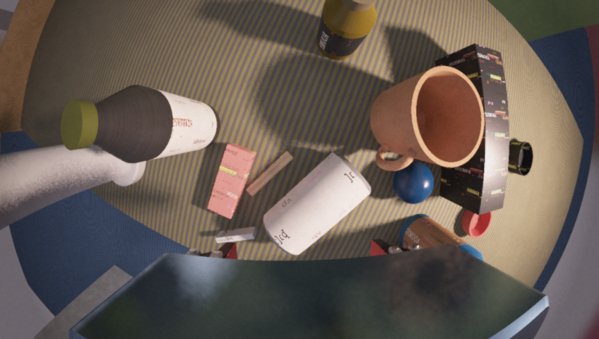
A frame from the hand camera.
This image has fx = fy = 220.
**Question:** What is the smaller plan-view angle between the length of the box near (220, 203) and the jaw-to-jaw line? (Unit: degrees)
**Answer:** 68 degrees

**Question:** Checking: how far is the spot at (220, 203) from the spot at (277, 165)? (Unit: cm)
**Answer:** 9 cm

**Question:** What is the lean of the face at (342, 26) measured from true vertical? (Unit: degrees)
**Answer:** 30 degrees

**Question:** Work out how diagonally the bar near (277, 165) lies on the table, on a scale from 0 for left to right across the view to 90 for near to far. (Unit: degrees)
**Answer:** 43 degrees

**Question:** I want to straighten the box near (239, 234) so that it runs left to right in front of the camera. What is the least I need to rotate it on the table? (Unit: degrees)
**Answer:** 10 degrees

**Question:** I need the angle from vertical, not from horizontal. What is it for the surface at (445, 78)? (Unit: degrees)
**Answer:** 0 degrees

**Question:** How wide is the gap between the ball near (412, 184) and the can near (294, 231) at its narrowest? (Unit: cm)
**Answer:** 4 cm

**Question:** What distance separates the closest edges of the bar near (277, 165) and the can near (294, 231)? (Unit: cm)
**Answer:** 3 cm

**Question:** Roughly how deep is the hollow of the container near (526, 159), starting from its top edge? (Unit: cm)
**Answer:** 3 cm

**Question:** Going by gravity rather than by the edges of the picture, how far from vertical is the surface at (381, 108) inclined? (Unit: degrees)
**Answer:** 1 degree

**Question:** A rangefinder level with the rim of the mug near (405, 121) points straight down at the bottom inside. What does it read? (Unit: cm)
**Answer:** 11 cm

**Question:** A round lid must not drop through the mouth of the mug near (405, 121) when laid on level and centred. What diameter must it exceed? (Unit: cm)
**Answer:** 9 cm

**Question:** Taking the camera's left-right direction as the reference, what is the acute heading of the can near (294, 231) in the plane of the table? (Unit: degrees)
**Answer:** 43 degrees

